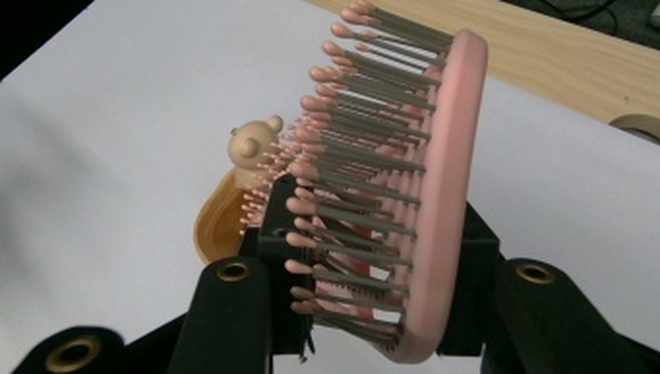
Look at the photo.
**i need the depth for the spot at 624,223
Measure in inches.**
10.2 inches

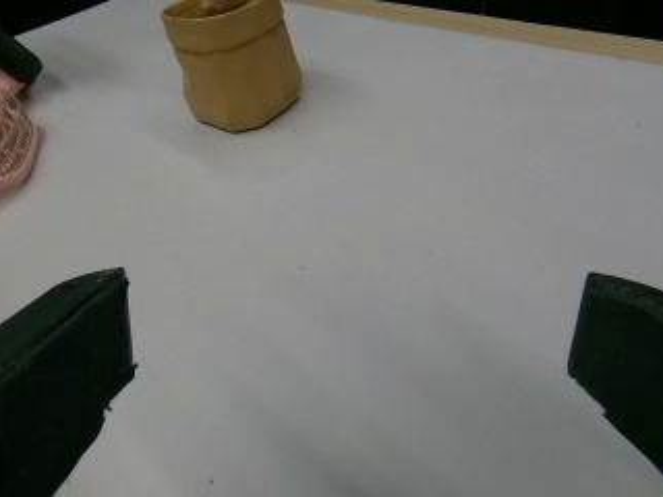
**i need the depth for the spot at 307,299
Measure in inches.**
8.0 inches

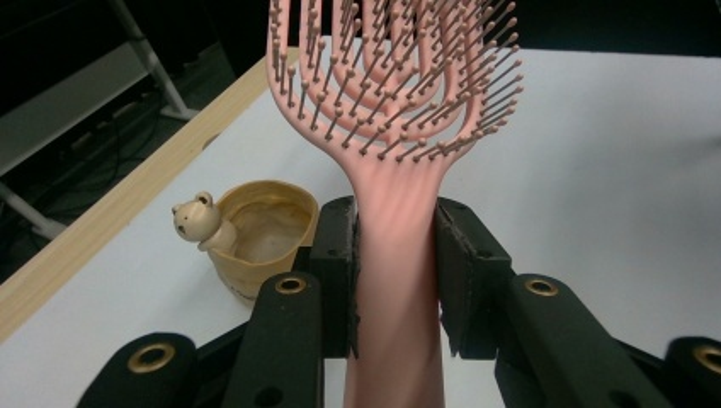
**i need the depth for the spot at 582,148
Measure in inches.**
13.4 inches

